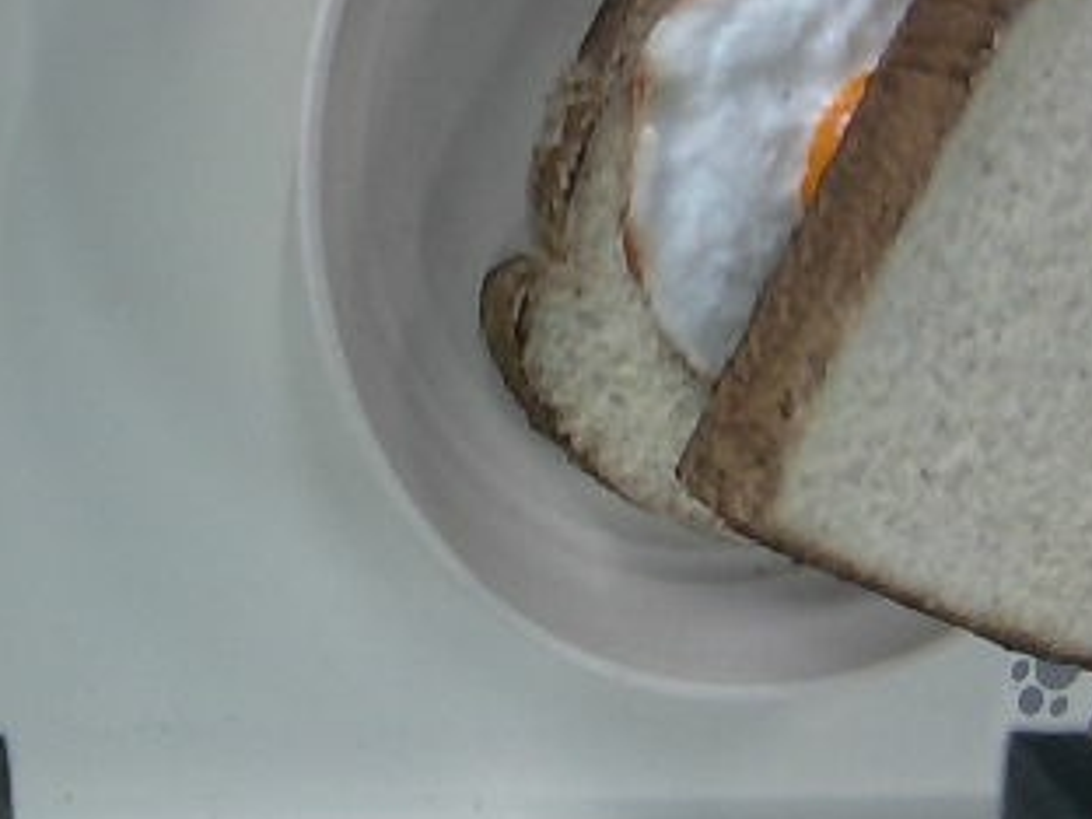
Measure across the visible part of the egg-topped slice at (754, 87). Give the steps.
Actual size ≈ 3.0 cm
Endpoints: (652, 28), (818, 125)
Apparent size = √((818 - 652)² + (125 - 28)²) = 192 px
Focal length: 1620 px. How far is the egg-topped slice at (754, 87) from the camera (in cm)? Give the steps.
Distance = focal length · actual size / apparent size = 1620 · 3.0 / 192 = 25.3 cm
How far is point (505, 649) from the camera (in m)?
0.293
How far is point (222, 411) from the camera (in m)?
0.263
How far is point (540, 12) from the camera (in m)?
0.268
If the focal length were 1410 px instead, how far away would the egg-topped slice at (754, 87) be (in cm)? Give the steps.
Distance = focal length · actual size / apparent size = 1410 · 3.0 / 192 = 22.0 cm
